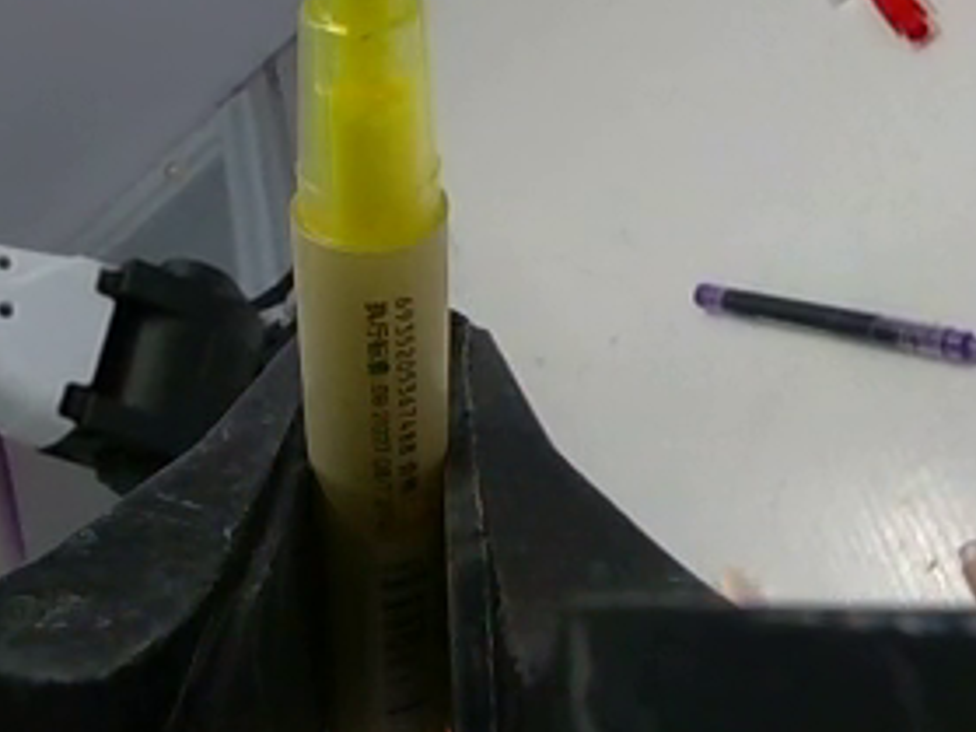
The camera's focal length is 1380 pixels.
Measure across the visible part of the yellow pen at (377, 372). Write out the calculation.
Real size ≈ 1.1 cm
Opposite edges: (303, 373), (446, 372)
Size in pixels = √((446 - 303)² + (373 - 372)²) = 143 px
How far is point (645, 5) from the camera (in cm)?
62.3
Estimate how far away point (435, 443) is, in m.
0.104
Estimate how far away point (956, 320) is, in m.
0.447
